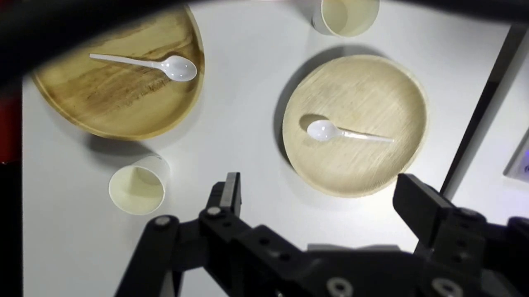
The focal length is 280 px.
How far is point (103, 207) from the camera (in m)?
0.504
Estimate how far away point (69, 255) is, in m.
0.527
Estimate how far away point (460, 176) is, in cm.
54.0
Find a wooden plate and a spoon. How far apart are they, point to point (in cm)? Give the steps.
Wooden plate: pixel (361, 91), depth ≈ 47.1 cm
Spoon: pixel (179, 68), depth ≈ 43.3 cm
Offset across the image ≈ 29.3 cm
Depth offset = 47.1 − 43.3 = 3.8 cm
Distance = √(offset across the image² + depth offset²) = √(29.3² + 3.8²) = 29.5 cm
